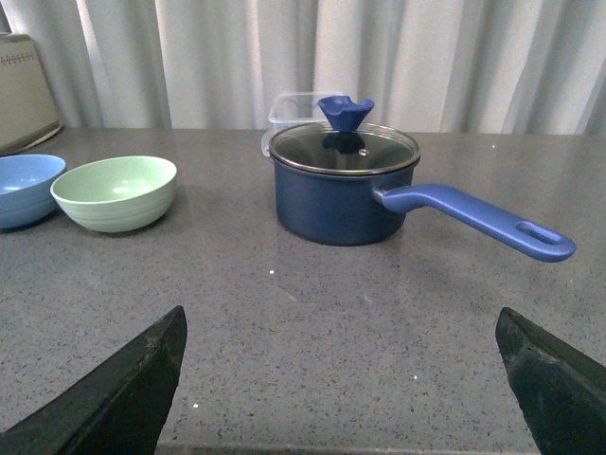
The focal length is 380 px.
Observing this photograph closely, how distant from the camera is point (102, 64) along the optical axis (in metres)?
0.749

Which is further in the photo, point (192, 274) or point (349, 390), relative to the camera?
point (192, 274)

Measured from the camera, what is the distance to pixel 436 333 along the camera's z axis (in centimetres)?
30.7

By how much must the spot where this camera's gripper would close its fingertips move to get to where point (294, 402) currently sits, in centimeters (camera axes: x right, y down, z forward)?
(-1.4, 9.3, 15.4)

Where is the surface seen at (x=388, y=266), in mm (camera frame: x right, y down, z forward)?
(87, 35, 385)

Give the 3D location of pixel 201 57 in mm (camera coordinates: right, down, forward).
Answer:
(-202, -345, 741)

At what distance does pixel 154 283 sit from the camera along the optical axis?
362mm

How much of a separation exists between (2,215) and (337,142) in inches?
15.14

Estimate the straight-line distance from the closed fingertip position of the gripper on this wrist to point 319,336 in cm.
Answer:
21.3

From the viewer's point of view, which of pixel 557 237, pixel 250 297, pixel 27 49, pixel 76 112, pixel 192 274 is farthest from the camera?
pixel 76 112

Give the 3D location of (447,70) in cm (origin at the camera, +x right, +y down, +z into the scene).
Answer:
(28.0, -31.4, 72.8)

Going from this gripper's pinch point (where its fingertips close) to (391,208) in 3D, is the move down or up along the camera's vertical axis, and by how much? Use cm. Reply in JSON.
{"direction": "up", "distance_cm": 4.6}

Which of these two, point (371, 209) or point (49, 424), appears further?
point (371, 209)

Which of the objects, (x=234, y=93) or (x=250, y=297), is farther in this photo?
(x=234, y=93)

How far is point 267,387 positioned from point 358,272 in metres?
0.155

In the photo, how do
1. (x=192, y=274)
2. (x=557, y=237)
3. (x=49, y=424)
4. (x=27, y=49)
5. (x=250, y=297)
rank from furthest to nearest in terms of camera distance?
(x=27, y=49)
(x=192, y=274)
(x=250, y=297)
(x=557, y=237)
(x=49, y=424)

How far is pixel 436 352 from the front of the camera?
0.290m

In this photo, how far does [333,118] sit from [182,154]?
0.366m

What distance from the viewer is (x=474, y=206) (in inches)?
11.38

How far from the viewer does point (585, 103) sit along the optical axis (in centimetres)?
75.4

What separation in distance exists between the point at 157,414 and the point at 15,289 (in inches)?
14.31

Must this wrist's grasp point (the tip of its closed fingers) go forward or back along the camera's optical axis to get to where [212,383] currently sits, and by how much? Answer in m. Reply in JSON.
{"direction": "forward", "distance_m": 0.167}

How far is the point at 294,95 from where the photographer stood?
2.532 ft

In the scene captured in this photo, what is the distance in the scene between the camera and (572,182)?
569mm

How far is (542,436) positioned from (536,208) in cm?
49.3

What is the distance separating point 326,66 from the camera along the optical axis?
73.6 cm

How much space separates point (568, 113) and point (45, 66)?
1076 mm
